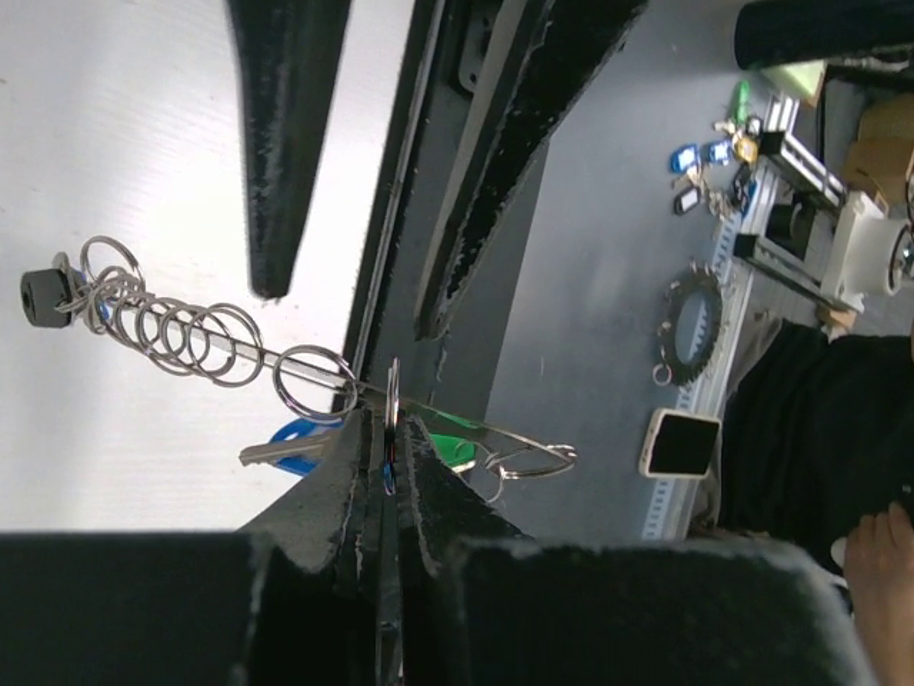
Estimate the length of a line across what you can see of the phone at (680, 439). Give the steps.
Real size ≈ 7.9 cm
Opposite edges: (673, 477), (686, 412)
Size in the image = sqrt((686 - 673)^2 + (477 - 412)^2) = 66 px
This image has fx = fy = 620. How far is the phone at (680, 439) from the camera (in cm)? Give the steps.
Depth = focal length * real size / size in the image = 620 * 7.9 / 66 = 74.2 cm
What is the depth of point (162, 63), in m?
0.318
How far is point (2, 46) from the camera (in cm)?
27.6
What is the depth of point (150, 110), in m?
0.319
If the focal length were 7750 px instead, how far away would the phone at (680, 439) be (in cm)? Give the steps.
Depth = focal length * real size / size in the image = 7750 * 7.9 / 66 = 927.7 cm
